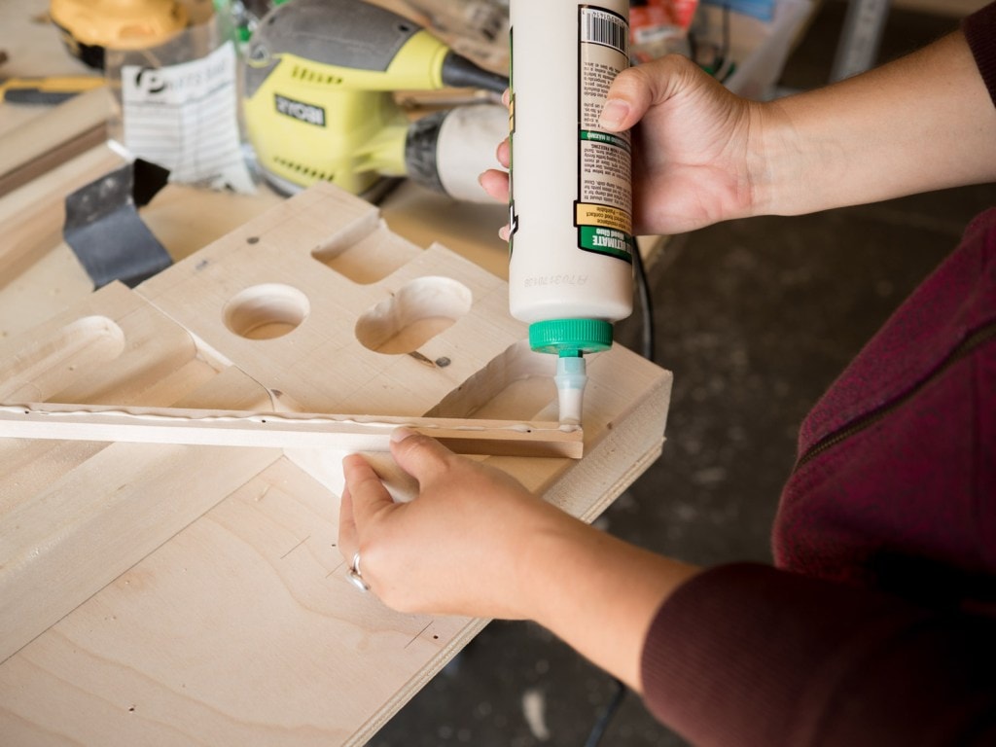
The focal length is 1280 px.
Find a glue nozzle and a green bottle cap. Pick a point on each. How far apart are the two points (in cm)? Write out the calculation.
Glue nozzle: pixel (571, 386), depth ≈ 69.5 cm
Green bottle cap: pixel (571, 336), depth ≈ 67.3 cm
Gap across the image ≈ 2.7 cm
Depth gap = 69.5 - 67.3 = 2.2 cm
Total distance = √(gap across the image² + depth gap²) = √(2.7² + 2.2²) = 3.5 cm
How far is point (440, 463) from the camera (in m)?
0.645
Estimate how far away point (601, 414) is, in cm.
71.6
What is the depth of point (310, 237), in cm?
81.0
